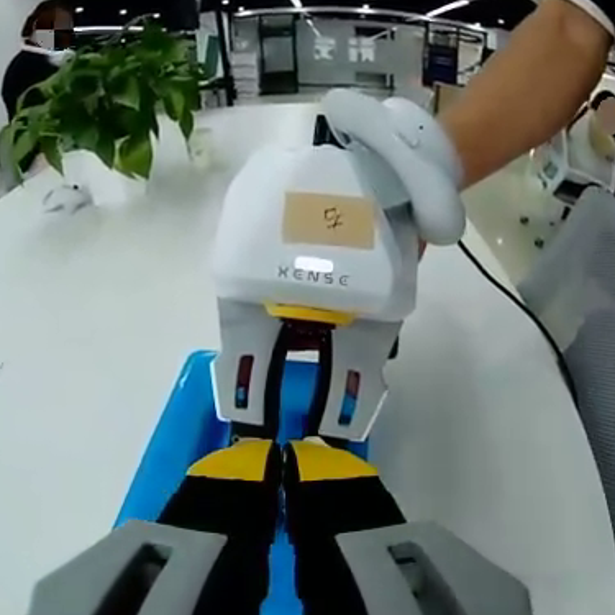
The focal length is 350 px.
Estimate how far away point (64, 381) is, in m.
0.27
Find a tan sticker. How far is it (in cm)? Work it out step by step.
Location: (322, 218)
Opposite edges: (285, 216), (375, 224)
Span in pixels = sqrt((375 - 285)^2 + (224 - 216)^2) = 90 px
True span: about 2.6 cm
Depth = focal length * true span / span in pixels = 350 * 2.6 / 90 = 10.1 cm
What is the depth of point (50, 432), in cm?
22.5
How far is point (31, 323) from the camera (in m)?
0.33
